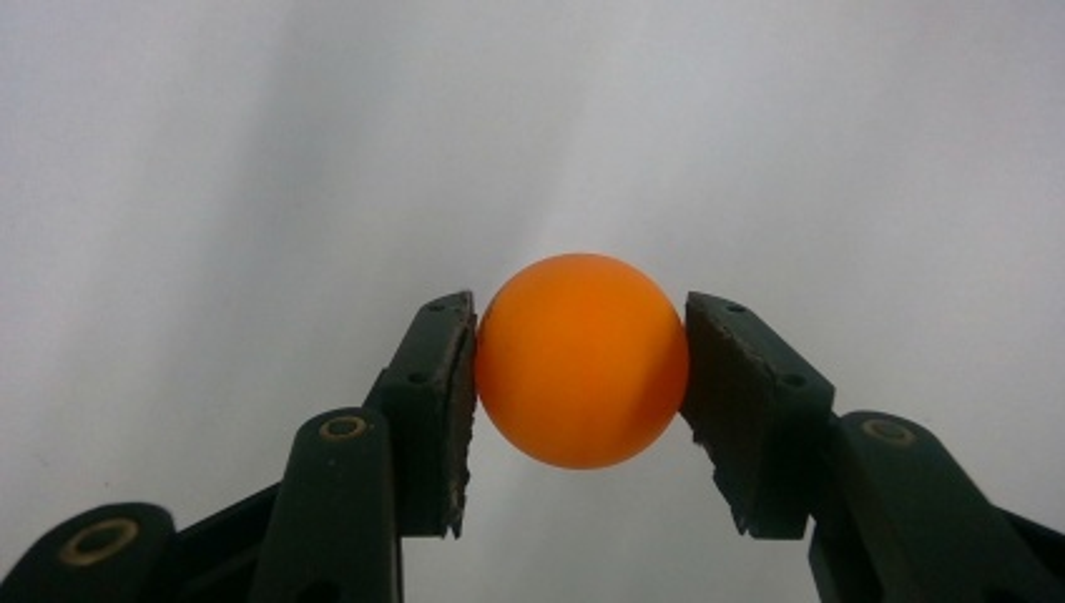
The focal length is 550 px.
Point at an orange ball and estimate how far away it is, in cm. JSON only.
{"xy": [581, 345], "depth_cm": 8.1}
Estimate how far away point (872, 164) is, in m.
0.196
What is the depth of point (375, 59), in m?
0.198
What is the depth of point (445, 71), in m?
0.198
